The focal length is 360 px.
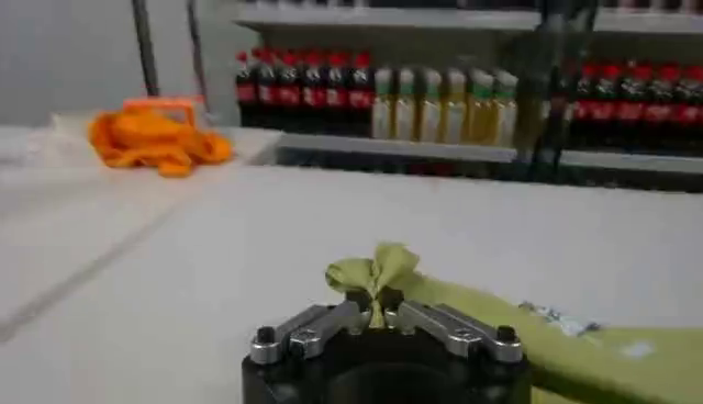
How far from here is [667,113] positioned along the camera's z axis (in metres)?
0.993

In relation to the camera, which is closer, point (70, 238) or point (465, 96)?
point (70, 238)

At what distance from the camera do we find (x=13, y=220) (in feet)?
1.385

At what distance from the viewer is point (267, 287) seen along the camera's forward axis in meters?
0.324

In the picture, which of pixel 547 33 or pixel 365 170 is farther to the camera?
pixel 365 170

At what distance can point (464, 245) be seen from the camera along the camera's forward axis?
1.336 ft

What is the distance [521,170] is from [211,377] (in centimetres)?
101.7

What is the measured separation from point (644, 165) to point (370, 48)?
0.927 metres

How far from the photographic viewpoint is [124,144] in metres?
0.651

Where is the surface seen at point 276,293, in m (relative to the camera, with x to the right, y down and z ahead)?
(-0.067, 0.076, 0.317)

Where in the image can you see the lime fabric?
(375, 273)

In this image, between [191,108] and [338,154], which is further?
[338,154]

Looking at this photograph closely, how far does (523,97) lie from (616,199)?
1.882ft

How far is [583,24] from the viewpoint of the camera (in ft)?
2.810

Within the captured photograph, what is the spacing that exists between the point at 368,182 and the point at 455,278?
0.262 metres

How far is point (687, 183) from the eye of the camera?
1.225m

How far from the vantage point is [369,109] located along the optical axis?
3.569 feet

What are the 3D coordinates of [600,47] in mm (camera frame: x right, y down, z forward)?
(824, -529, 1196)
